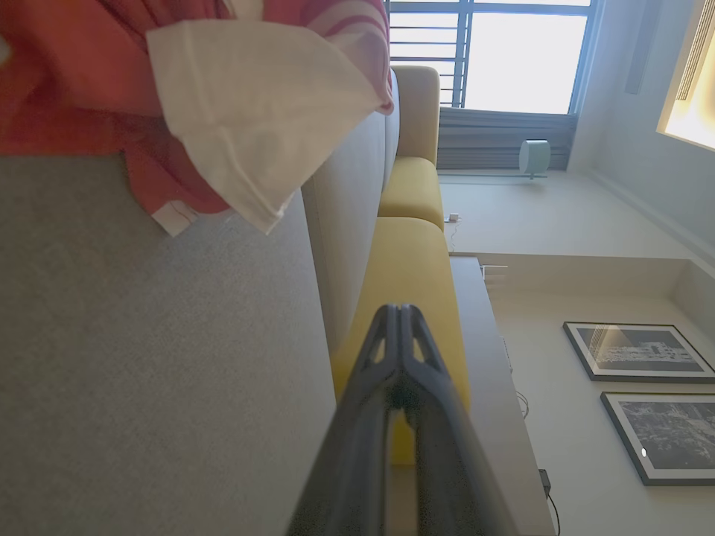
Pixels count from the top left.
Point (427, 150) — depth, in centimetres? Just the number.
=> 285.7
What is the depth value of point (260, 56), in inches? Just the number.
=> 6.0
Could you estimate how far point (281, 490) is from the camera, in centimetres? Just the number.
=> 35.0
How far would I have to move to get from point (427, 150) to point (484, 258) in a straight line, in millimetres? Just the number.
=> 1138
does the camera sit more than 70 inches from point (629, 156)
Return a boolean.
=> true
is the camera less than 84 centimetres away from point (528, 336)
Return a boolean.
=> false
